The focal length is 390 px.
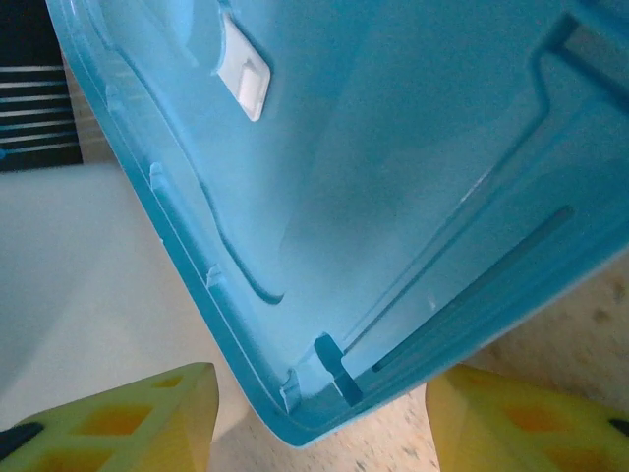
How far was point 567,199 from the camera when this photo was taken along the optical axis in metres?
0.062

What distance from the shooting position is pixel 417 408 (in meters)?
0.115

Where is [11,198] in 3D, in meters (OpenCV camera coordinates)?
(-0.164, -0.022, 0.204)

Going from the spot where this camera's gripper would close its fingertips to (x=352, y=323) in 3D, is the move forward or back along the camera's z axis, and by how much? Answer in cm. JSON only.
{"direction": "forward", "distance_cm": 2.5}

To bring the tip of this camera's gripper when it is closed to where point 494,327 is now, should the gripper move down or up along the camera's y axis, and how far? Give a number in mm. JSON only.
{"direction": "up", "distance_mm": 17}

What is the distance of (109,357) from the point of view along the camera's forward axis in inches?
7.84

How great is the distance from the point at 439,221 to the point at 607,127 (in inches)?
1.34

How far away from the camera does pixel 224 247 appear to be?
0.582 ft

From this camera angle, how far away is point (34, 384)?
0.178m

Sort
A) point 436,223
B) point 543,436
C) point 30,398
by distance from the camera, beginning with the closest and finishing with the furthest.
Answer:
1. point 543,436
2. point 436,223
3. point 30,398

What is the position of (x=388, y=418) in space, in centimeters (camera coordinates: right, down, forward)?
(2.4, 6.0, 12.8)

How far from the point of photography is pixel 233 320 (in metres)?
0.186

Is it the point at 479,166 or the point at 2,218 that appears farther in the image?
the point at 2,218

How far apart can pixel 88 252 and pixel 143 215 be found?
3.9 centimetres

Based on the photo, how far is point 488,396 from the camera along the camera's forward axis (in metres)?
0.071

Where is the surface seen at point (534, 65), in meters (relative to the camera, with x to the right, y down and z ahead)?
(0.034, -0.028, 0.060)

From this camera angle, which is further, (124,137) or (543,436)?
(124,137)

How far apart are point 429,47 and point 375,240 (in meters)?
0.046

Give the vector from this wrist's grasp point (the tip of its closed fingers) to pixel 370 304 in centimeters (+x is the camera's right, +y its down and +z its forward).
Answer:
(1.4, -1.6, 1.6)

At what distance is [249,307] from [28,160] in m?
0.466

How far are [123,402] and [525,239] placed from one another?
0.080m

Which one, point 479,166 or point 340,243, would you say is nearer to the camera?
point 479,166

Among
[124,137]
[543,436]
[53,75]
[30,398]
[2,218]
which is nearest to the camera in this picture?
[543,436]

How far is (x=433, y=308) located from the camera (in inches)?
3.57

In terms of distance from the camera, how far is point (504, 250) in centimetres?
7.3

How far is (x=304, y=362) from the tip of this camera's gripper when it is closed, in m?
0.058

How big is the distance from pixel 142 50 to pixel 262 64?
10.4cm
